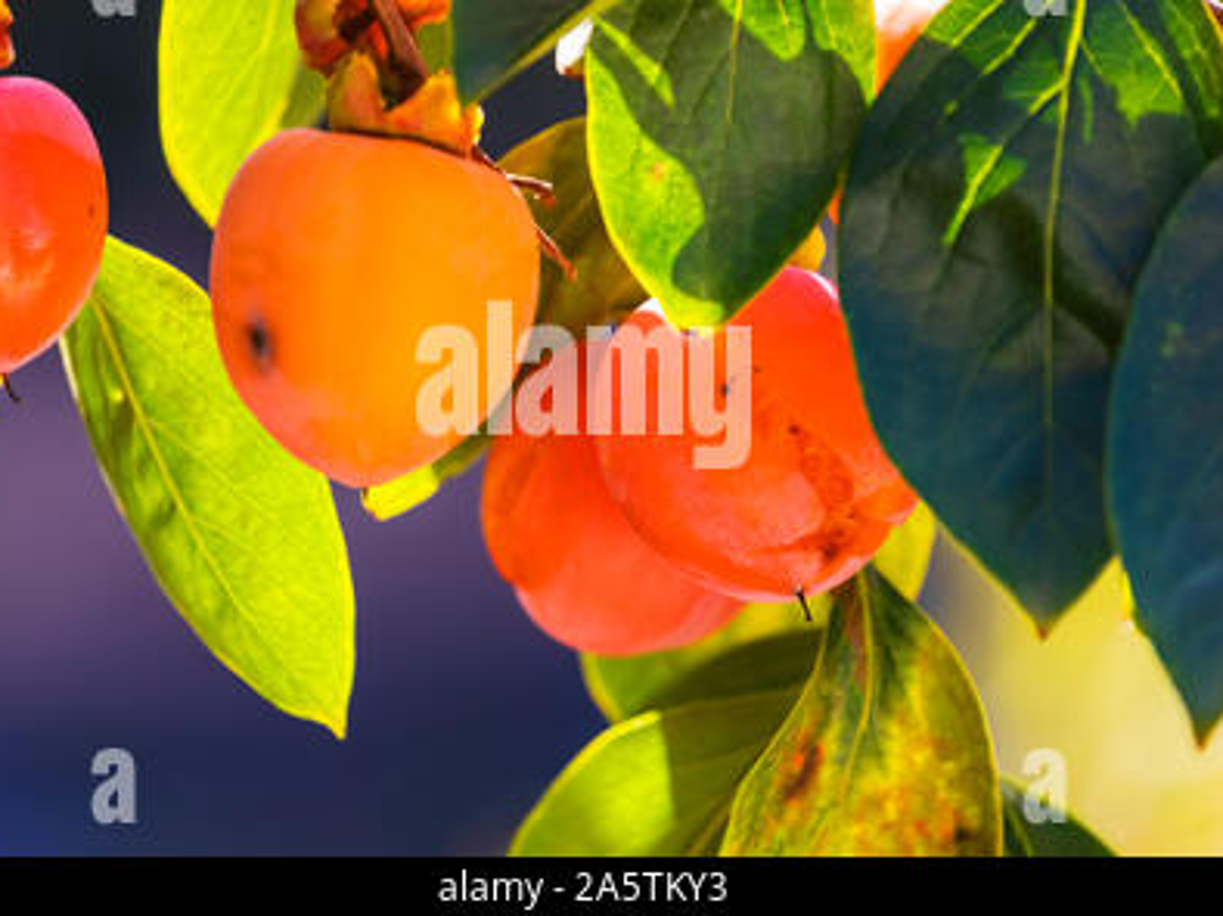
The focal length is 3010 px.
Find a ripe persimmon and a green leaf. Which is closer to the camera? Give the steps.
Ripe persimmon: pixel (364, 290), depth ≈ 53.4 cm
Green leaf: pixel (212, 489), depth ≈ 64.7 cm
Comparison: 53.4 < 64.7
Closer: ripe persimmon
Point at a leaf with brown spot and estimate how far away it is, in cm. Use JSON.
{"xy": [876, 746], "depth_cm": 61.5}
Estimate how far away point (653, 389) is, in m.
0.582
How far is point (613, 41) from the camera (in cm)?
52.6
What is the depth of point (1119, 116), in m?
0.519
